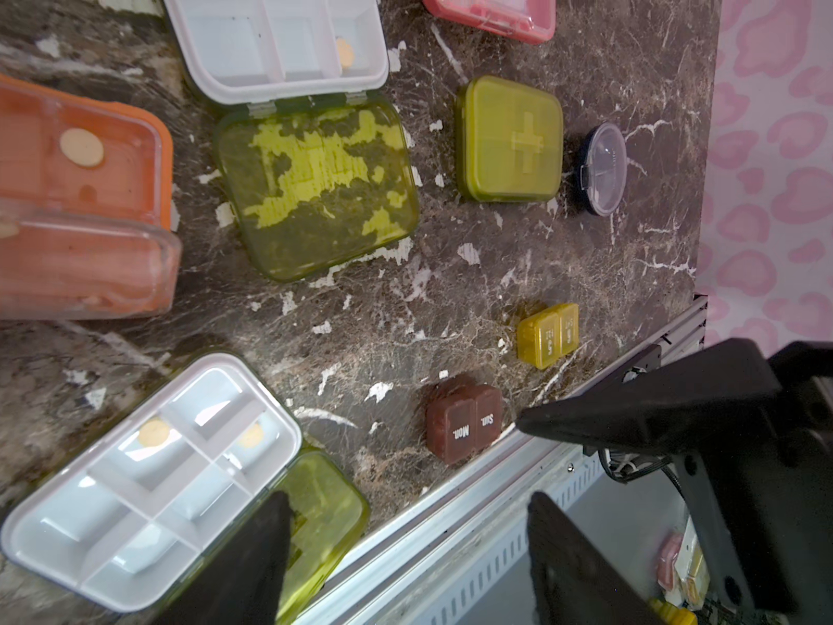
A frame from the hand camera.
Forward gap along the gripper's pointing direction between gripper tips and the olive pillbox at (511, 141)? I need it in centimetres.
19.2 cm
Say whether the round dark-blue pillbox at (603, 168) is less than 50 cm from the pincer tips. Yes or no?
yes
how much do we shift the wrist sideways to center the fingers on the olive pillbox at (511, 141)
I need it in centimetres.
right 6.9 cm
